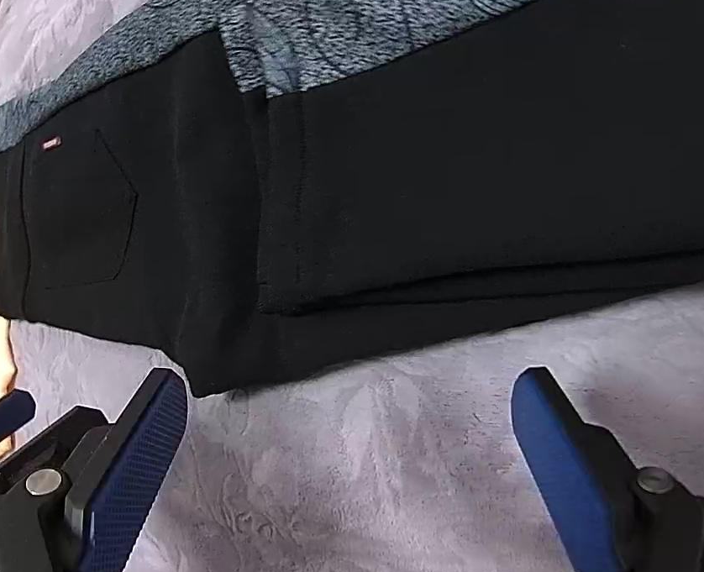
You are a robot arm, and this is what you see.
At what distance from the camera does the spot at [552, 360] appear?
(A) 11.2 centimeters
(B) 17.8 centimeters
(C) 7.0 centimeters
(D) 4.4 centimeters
(B)

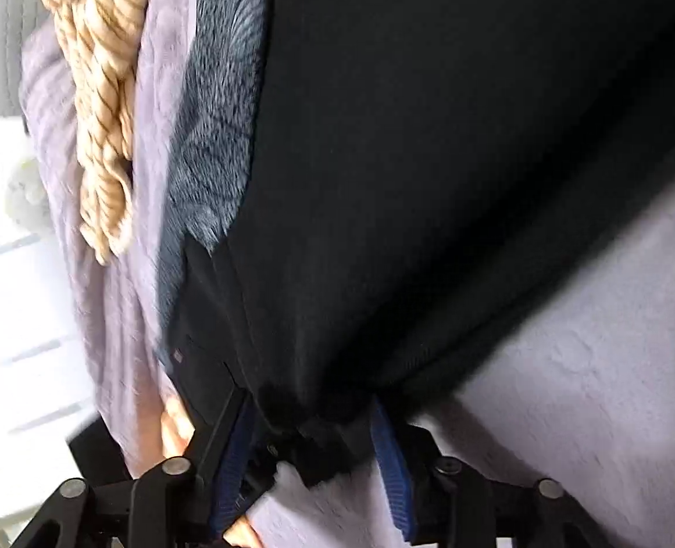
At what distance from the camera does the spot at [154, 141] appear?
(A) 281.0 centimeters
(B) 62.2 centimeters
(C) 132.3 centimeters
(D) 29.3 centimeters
(D)

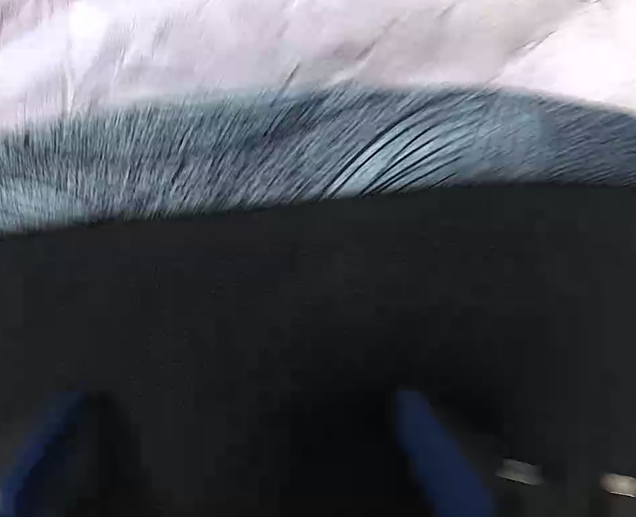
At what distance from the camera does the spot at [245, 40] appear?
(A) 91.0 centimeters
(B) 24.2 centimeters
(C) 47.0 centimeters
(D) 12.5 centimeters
(D)

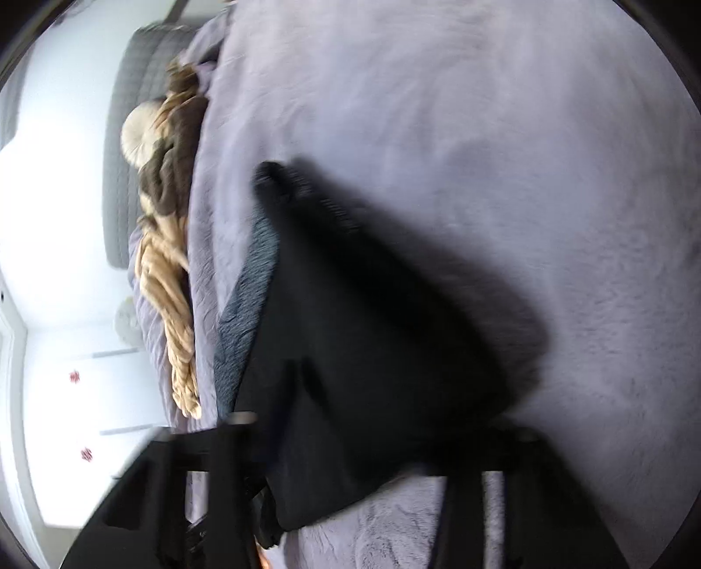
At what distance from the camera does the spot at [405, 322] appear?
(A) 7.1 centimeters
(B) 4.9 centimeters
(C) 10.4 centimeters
(A)

